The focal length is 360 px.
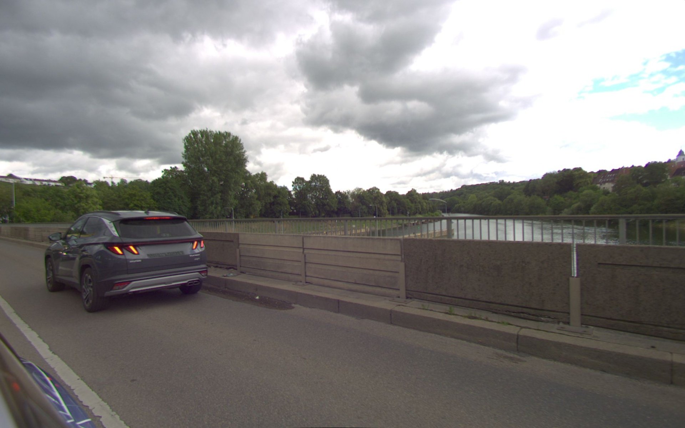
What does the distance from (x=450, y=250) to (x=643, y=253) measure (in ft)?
6.33

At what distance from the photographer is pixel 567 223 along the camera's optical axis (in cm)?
515

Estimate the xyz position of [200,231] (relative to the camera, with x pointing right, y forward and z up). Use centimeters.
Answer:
(-211, 548, -28)

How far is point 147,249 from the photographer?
4.93 metres

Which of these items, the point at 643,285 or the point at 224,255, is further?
the point at 224,255

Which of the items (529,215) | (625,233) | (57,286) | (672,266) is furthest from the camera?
(57,286)

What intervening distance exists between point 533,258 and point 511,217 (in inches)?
70.2

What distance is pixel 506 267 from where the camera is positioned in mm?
4285

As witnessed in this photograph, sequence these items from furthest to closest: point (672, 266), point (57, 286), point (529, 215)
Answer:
point (57, 286) → point (529, 215) → point (672, 266)

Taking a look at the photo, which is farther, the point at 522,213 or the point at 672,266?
the point at 522,213

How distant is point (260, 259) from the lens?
290 inches

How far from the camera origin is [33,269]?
10.9 meters

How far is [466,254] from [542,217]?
174 centimetres

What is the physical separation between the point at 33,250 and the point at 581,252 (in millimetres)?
23185

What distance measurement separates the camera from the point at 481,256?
174 inches

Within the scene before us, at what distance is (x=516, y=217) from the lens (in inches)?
220

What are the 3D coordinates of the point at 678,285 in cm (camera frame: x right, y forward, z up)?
(316, 330, -66)

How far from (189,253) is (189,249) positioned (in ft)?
0.49

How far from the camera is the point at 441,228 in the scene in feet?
20.9

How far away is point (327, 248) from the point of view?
6.19 meters

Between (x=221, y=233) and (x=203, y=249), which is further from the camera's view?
(x=221, y=233)

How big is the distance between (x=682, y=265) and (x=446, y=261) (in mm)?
2254

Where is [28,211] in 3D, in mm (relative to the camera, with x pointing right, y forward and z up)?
(-65130, 75056, 258)
